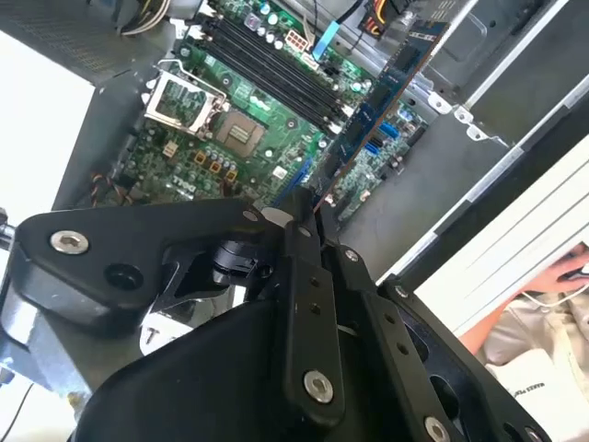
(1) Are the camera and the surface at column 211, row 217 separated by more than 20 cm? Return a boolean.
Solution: false
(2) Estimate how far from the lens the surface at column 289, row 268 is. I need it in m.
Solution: about 0.093 m
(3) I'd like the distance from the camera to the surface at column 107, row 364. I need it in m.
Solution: about 0.064 m
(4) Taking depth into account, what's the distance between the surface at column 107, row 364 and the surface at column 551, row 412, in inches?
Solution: about 33.7 in
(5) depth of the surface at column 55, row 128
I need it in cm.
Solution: about 22.3 cm
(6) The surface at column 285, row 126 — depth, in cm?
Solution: about 37.0 cm
